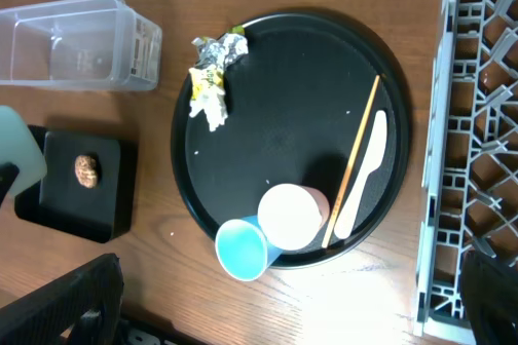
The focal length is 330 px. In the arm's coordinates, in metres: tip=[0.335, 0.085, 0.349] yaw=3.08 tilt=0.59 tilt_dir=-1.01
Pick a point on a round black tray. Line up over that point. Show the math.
Round black tray: at (297, 83)
Where the gripper would land: (393, 197)
Gap right in the picture ≈ -0.130 m
Gap up in the picture ≈ 0.158 m
Picture right, in the arm's axes = (cos(yaw), sin(yaw)) = (cos(3.08), sin(3.08)) = (-0.998, 0.062)
Picture up, in the arm's axes = (-sin(yaw), cos(yaw)) = (-0.062, -0.998)
Move = gap right * picture right + gap up * picture up = -0.130 * (-0.998, 0.062) + 0.158 * (-0.062, -0.998) = (0.120, -0.166) m
Goal = tip + move = (0.335, 0.085) + (0.120, -0.166) = (0.455, -0.081) m
Length of the move = sqrt(0.120^2 + (-0.166)^2) = 0.205 m
Already lined up (within 0.02 m)? 0.205 >= 0.02, so no
